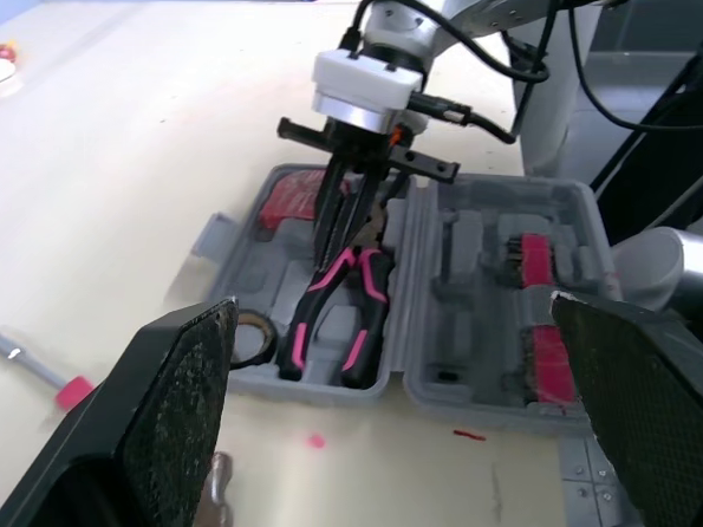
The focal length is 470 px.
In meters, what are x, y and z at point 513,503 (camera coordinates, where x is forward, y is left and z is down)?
(0.219, -0.077, 0.114)

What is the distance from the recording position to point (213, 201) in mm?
386

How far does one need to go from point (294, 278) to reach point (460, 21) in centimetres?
18.7

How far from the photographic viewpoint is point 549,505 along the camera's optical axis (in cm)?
21.7

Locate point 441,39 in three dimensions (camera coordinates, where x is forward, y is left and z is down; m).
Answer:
(0.284, -0.055, -0.137)

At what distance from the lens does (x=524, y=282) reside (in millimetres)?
282

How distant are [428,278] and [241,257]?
4.98 inches

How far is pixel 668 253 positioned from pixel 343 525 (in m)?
0.369

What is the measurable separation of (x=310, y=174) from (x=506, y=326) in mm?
188

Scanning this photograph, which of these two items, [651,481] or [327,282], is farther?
[327,282]

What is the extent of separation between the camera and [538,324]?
0.853 feet

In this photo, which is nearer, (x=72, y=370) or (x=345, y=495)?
(x=345, y=495)

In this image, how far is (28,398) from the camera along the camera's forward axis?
0.267m

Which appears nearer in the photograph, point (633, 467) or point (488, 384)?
point (633, 467)

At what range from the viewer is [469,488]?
0.225 metres

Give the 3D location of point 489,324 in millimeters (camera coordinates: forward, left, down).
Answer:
(274, -82, 36)

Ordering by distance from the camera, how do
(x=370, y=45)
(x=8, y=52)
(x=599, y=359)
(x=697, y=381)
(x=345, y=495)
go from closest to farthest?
1. (x=697, y=381)
2. (x=599, y=359)
3. (x=345, y=495)
4. (x=370, y=45)
5. (x=8, y=52)

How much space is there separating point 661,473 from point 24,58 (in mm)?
803

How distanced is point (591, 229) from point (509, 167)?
10.3cm

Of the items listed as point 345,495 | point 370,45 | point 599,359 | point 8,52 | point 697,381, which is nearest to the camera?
point 697,381

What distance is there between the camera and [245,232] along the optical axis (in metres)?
0.327

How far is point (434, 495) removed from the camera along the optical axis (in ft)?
0.733

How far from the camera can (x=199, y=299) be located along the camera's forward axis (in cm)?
31.3
